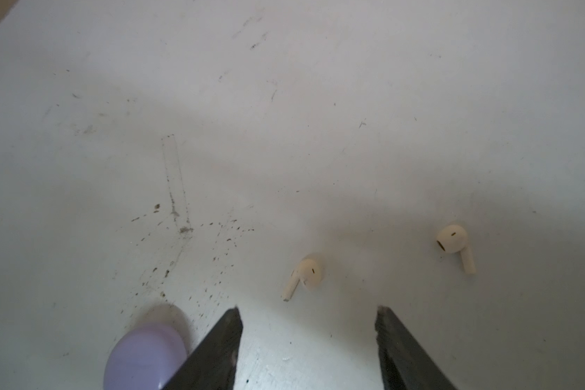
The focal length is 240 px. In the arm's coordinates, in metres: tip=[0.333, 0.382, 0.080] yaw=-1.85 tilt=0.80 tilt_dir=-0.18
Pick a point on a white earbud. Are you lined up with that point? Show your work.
White earbud: at (307, 273)
Spot straight below the gripper: (316, 301)
Offset right in the picture ≈ -0.005 m
Offset up in the picture ≈ 0.016 m
Picture right, in the arm's axes = (cos(yaw), sin(yaw)) = (cos(-1.85), sin(-1.85)) = (-0.276, -0.961)
Picture up, in the arm's axes = (-sin(yaw), cos(yaw)) = (0.961, -0.276)
Move = offset right * picture right + offset up * picture up = -0.005 * (-0.276, -0.961) + 0.016 * (0.961, -0.276) = (0.017, 0.000) m
New position = tip + move = (0.333, 0.382) + (0.017, 0.000) = (0.350, 0.382) m
Length of the move = sqrt(0.017^2 + 0.000^2) = 0.017 m
Lined up (within 0.02 m)? 0.017 < 0.02, so yes
